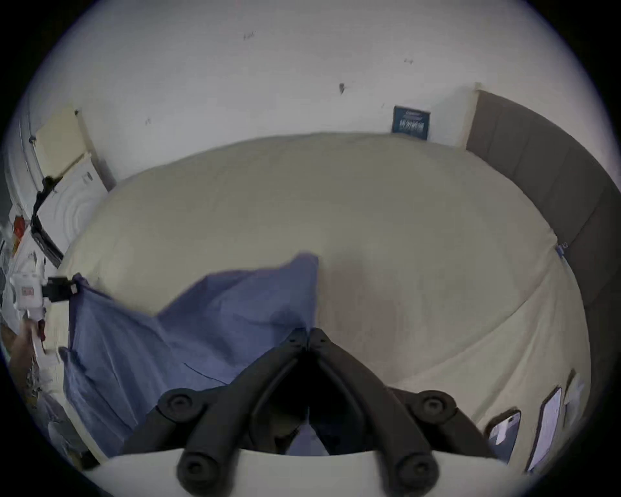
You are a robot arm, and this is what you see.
- I'm trying to figure out if the shirt at [201, 323] or pixel [420, 284] is closer to the camera. Which?
= shirt at [201, 323]
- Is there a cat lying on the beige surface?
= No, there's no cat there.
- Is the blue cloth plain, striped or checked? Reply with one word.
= Plain
- Need depth of pixel [356, 352] from the camera. (in centimeters) Digits only.
= 16.3
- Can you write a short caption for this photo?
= A gripper's dark jaws reach toward a piece of blue fabric lying on a beige-covered surface.
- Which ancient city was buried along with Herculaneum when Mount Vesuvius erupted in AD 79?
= Pompeii was buried in that eruption.
- Tell me the distance from the viewpoint to pixel [382, 108]. (in centimeters) Digits only.
= 58.5
